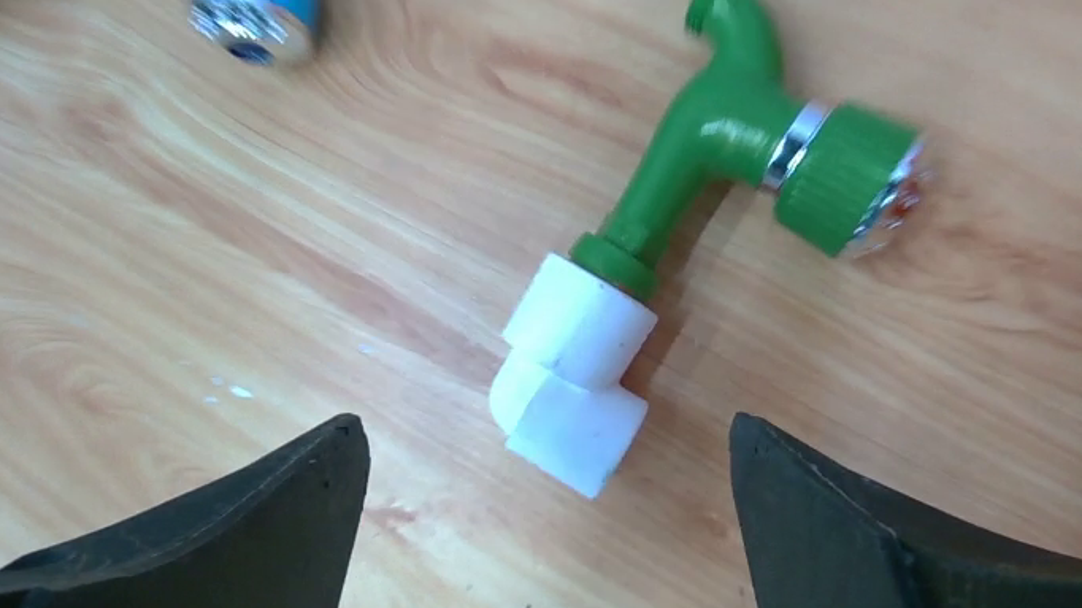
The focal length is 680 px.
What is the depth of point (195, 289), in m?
0.26
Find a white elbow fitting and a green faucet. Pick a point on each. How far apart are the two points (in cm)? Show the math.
White elbow fitting: at (567, 413), depth ≈ 19.3 cm
Green faucet: at (833, 157), depth ≈ 17.4 cm
Gap across the image ≈ 9.6 cm
Depth gap = 19.3 - 17.4 = 1.9 cm
Total distance = sqrt(gap across the image^2 + depth gap^2) = sqrt(9.6^2 + 1.9^2) = 9.8 cm
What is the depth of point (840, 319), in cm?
20.6
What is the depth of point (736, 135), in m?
0.19
